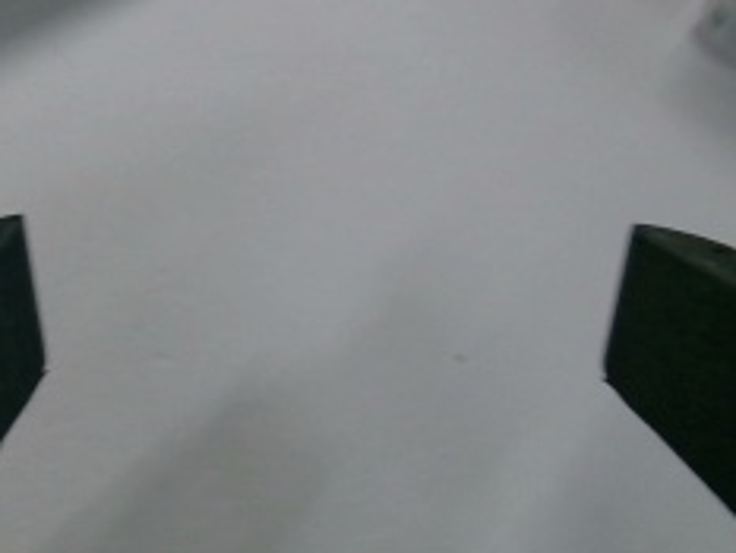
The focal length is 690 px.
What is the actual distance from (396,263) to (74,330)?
7.7 cm

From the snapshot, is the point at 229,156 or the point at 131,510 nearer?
the point at 131,510

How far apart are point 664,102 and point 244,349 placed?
14.6 cm

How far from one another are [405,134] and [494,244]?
0.04 metres

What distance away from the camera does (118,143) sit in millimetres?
174

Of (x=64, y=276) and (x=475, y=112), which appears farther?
(x=475, y=112)

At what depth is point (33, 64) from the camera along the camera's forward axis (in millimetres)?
183

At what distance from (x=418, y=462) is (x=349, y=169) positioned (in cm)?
7.8

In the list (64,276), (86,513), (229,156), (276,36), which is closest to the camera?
(86,513)

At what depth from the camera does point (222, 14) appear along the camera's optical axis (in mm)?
204

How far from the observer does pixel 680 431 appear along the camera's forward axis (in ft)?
0.31

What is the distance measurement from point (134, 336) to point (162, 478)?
0.107ft

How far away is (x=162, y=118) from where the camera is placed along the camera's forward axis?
0.18m

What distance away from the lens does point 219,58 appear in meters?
0.20

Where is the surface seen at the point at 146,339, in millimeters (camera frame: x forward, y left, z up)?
(149, 50, -14)

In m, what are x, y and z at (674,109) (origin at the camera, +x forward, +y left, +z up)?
(0.213, -0.089, 0.049)

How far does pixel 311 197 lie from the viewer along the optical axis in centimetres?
17.6

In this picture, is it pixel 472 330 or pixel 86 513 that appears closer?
pixel 86 513

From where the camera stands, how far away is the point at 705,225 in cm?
19.2

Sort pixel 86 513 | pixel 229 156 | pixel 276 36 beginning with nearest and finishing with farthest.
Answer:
pixel 86 513, pixel 229 156, pixel 276 36

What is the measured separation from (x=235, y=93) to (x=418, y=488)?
11.5 cm

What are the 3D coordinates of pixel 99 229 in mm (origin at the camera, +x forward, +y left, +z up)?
(160, 66, 12)

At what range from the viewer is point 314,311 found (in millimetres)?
159
